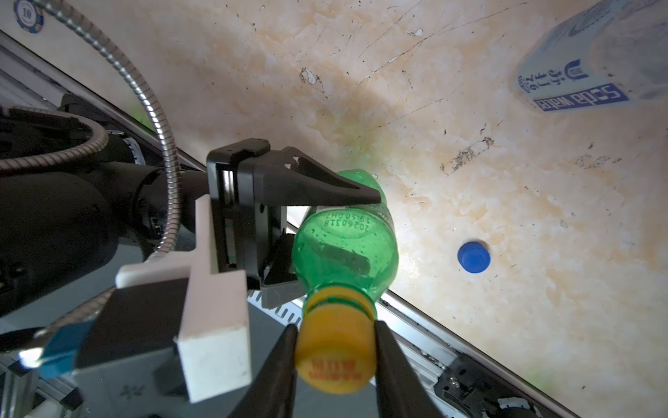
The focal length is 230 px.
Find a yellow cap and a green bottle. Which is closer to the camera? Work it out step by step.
Yellow cap: pixel (335, 351), depth ≈ 7.8 cm
Green bottle: pixel (344, 250), depth ≈ 11.6 cm
Comparison: 7.8 < 11.6
Answer: yellow cap
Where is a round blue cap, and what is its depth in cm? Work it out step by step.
Location: (474, 258)
Edge pixels: (463, 267), (484, 247)
Apparent span = √((484 - 463)² + (267 - 247)²) = 29 px
Actual span ≈ 3.2 cm
Distance = focal length · actual span / apparent span = 230 · 3.2 / 29 = 25.4 cm
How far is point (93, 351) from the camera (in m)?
0.064
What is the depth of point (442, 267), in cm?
29.0
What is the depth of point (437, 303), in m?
0.303
